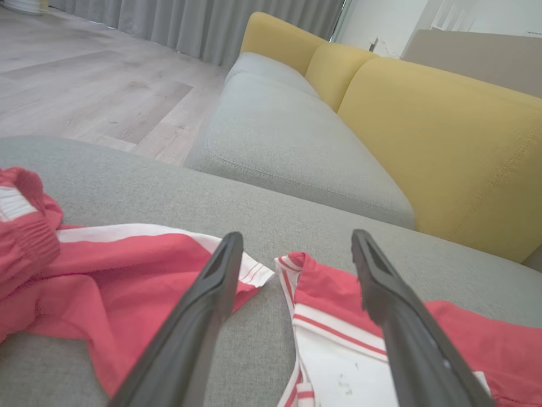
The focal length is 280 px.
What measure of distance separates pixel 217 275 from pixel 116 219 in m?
0.223

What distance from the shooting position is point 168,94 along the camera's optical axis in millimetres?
1843

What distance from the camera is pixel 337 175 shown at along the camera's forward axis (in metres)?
0.626

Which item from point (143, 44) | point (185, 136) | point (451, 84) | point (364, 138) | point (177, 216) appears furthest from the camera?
point (143, 44)

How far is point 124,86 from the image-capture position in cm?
169.0

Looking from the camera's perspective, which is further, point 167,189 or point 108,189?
point 167,189

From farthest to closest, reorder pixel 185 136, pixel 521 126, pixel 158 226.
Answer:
pixel 185 136 > pixel 521 126 > pixel 158 226

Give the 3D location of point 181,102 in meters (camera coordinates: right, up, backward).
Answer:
(-0.556, 0.629, -1.796)

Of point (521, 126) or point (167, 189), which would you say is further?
point (521, 126)

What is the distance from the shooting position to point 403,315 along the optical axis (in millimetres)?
65

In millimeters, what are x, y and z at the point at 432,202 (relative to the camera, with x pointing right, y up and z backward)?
(419, 3, -680)

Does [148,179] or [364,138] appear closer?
[148,179]

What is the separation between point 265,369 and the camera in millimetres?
183

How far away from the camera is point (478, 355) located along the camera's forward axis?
0.212 m

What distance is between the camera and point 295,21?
10.396 feet

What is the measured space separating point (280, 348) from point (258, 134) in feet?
1.738

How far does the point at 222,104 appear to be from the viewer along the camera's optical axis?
0.843 meters

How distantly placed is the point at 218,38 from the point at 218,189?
135.43 inches

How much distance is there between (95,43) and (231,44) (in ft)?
4.792

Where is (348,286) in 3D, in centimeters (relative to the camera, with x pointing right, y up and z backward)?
(6.5, -7.0, -22.6)

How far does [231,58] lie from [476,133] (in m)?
3.275

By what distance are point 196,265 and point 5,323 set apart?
0.115 meters

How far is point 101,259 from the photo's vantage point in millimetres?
187
